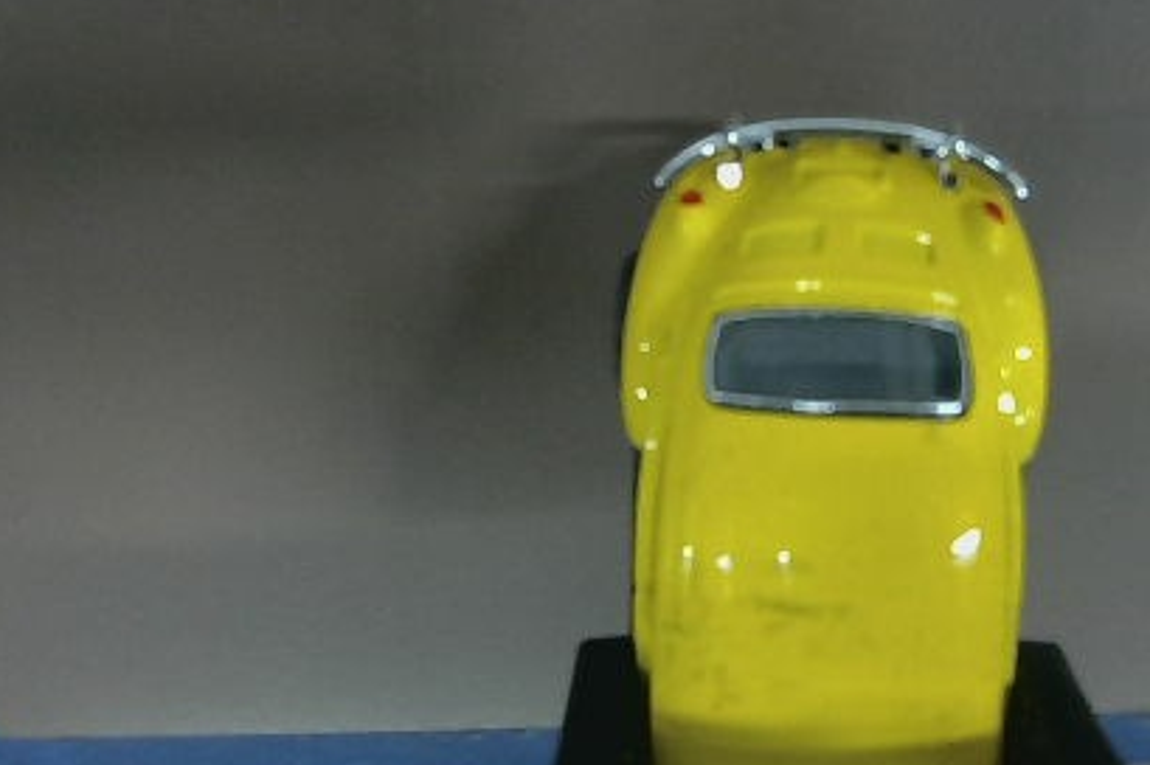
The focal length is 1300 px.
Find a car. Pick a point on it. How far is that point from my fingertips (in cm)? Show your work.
Where the fingertips would meet: pixel (814, 719), depth ≈ 16.0 cm
Car: pixel (833, 344), depth ≈ 13.2 cm
Ahead = object depth − fingertip depth = 13.2 − 16.0 = -2.8 cm
Right of the fingertips ≈ 0.0 cm
Down from the fingertips ≈ -4.8 cm
Total distance = √(ahead² + right² + down²) = √((-2.8)² + 0.0² + (-4.8)²) = 5.6 cm
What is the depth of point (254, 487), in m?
0.185
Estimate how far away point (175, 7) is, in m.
0.160
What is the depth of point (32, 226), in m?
0.171
